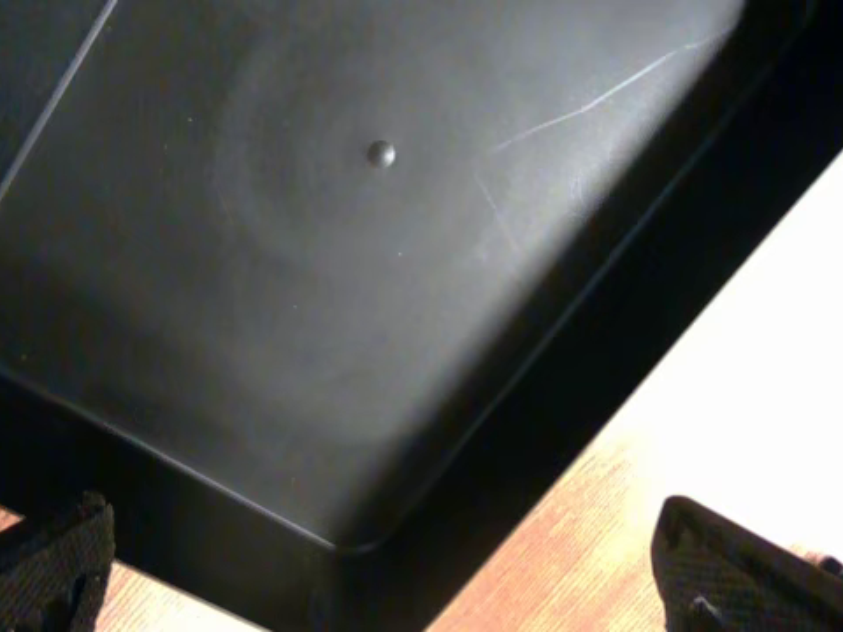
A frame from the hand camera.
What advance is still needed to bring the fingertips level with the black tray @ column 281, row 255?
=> Roughly 100 mm
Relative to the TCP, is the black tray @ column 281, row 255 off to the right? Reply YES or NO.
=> NO
